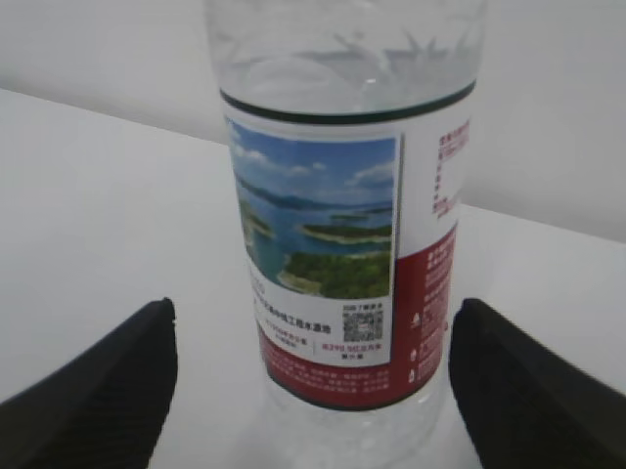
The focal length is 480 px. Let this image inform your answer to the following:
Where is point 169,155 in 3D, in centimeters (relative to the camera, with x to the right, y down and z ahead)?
(-11.3, -4.7, 37.4)

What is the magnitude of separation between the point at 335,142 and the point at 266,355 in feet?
0.258

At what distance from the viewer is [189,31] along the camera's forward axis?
370 mm

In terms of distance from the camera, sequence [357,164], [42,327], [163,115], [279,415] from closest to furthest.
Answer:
[357,164] → [279,415] → [42,327] → [163,115]

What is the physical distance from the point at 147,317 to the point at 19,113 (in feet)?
1.499

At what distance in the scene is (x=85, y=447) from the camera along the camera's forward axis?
74 mm

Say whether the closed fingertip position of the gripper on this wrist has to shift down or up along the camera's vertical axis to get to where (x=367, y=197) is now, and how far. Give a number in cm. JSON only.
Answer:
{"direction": "up", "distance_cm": 2.9}

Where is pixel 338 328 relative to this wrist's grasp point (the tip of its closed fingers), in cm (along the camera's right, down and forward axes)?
(0.7, 0.3, 0.2)

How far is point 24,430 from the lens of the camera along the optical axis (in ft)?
0.217

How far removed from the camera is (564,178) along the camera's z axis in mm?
275

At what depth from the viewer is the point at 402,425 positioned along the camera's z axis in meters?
0.150

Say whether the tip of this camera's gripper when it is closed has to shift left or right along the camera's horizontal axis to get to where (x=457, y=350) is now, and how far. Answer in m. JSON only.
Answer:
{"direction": "right", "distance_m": 0.035}

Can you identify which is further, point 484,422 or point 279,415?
point 279,415

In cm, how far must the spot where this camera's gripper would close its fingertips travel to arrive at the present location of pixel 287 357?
2.2

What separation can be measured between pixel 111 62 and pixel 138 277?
10.62 inches

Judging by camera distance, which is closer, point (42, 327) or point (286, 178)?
point (286, 178)

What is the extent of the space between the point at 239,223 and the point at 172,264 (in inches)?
1.90

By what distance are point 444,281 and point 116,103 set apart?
0.421 m

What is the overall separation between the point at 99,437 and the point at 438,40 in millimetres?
259

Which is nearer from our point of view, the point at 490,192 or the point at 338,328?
the point at 338,328

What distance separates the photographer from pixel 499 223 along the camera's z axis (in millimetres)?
277

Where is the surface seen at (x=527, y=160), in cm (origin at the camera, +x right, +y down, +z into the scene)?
(12.4, -3.3, 28.1)

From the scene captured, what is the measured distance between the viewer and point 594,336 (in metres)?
0.203

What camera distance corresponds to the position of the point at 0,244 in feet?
0.922

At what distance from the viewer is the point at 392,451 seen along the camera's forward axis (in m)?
0.157

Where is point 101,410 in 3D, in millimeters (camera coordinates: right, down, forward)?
(-35, 32, 80)

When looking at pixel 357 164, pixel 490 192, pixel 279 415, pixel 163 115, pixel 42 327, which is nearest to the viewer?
pixel 357 164
